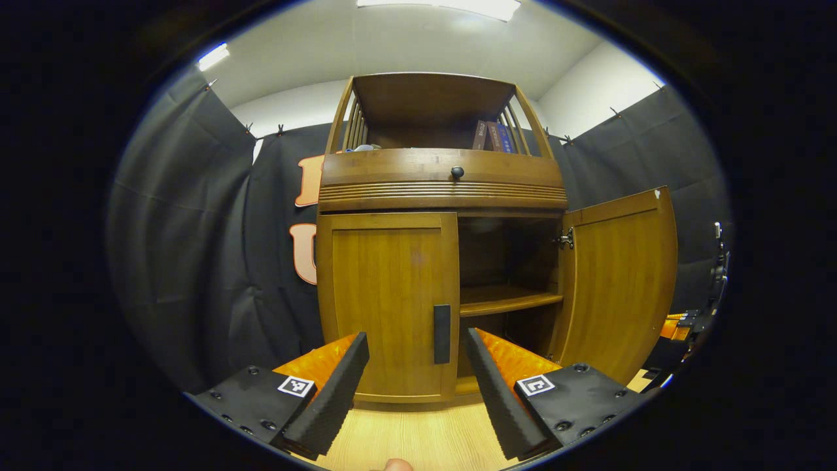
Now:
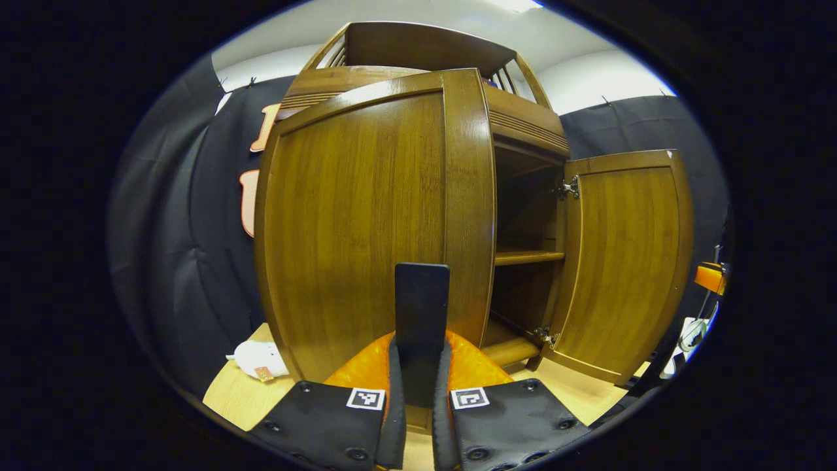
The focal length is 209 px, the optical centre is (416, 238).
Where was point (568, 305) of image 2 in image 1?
[565, 339]
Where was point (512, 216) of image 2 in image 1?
[526, 259]
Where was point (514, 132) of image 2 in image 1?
[509, 199]
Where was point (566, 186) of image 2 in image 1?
[563, 237]
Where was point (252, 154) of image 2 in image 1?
[298, 209]
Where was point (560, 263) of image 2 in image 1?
[559, 304]
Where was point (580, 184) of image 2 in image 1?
[574, 235]
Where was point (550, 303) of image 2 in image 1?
[553, 336]
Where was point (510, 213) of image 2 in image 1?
[524, 257]
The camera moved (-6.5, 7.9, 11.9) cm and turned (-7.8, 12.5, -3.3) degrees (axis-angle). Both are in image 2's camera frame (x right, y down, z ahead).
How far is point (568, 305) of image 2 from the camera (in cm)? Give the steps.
Same point in image 1: (565, 339)
Lens distortion: too large to triangulate
Estimated depth ≈ 33.5 cm
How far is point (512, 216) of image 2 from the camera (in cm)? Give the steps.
Same point in image 1: (526, 259)
Lens distortion: too large to triangulate
Estimated depth ≈ 55.5 cm
